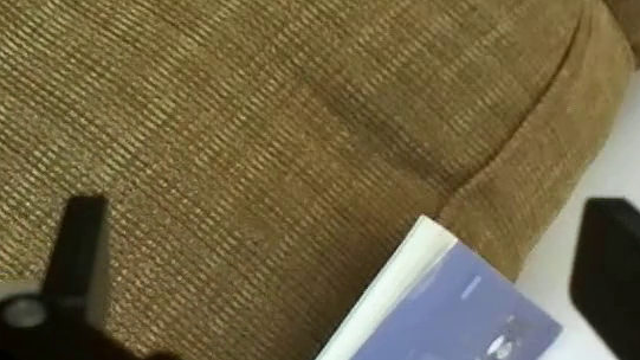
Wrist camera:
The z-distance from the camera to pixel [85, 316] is 12.2 centimetres.
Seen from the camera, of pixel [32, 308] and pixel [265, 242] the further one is pixel [265, 242].
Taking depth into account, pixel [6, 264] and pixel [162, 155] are 9.1 centimetres apart.
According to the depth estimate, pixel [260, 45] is 43.0 centimetres from the camera.
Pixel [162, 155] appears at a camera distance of 41.2 centimetres.
